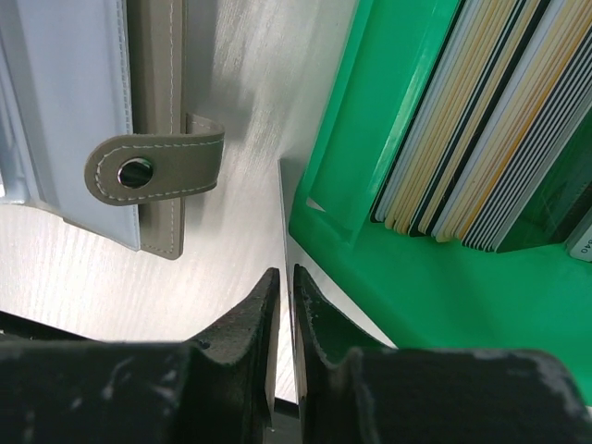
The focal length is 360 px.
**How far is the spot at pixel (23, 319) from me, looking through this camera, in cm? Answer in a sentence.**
The camera sees the spot at pixel (23, 319) at a depth of 20.3 cm.

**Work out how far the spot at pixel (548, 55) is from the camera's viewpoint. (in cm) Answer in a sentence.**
The z-distance from the camera to the spot at pixel (548, 55) is 9.5 cm.

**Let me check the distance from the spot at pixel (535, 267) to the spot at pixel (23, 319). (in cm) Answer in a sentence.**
The spot at pixel (535, 267) and the spot at pixel (23, 319) sit about 25.4 cm from each other.

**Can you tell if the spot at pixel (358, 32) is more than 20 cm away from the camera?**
no

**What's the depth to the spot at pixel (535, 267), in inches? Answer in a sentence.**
Relative to the camera, the spot at pixel (535, 267) sits at a depth of 5.1 in.

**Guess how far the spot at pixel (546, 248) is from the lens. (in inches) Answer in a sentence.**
From where the picture was taken, the spot at pixel (546, 248) is about 5.7 in away.

